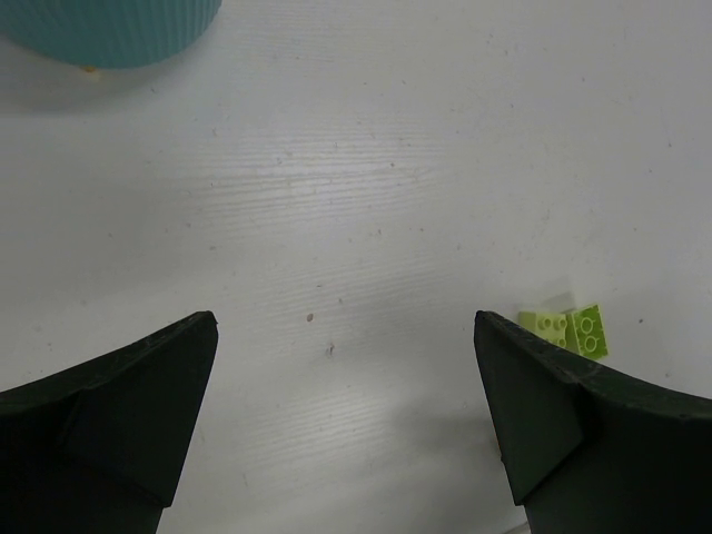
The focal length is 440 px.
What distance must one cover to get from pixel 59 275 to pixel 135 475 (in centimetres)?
19.5

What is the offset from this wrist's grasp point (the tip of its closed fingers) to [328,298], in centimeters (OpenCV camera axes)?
(-1.5, 0.1, 15.3)

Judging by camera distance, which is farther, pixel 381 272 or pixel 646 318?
pixel 646 318

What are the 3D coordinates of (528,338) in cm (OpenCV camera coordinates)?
(4.4, 1.7, 11.2)

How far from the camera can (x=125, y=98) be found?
10.19 inches

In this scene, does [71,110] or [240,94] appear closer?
[71,110]

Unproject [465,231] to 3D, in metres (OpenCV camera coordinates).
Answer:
(0.084, -0.032, 0.342)

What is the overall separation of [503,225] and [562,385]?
0.944ft

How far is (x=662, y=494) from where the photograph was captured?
0.198ft

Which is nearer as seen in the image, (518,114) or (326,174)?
(326,174)

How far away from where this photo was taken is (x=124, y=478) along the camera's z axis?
3.69 inches

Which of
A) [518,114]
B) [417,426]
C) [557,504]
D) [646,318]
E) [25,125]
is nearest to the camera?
[557,504]

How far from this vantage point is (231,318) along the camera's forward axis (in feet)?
0.916

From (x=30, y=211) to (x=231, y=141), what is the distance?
0.395 ft

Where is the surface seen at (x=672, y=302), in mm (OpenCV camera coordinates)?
(310, 28, 426)

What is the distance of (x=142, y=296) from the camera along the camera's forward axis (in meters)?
0.261

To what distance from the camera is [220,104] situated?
278 millimetres

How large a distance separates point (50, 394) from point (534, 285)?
35.1cm

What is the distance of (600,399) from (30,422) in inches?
3.63

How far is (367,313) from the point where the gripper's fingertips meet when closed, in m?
0.163

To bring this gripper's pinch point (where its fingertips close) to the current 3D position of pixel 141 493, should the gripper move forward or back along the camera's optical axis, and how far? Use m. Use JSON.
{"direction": "back", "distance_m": 0.048}

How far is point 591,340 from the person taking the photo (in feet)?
1.195

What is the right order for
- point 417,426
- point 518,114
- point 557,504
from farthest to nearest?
point 518,114 > point 417,426 > point 557,504

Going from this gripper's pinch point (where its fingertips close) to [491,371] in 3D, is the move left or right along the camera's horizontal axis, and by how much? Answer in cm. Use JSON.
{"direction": "right", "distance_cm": 4.6}

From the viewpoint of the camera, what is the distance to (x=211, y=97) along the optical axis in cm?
27.7

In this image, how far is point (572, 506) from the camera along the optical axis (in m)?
0.083

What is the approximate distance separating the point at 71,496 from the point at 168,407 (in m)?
0.038
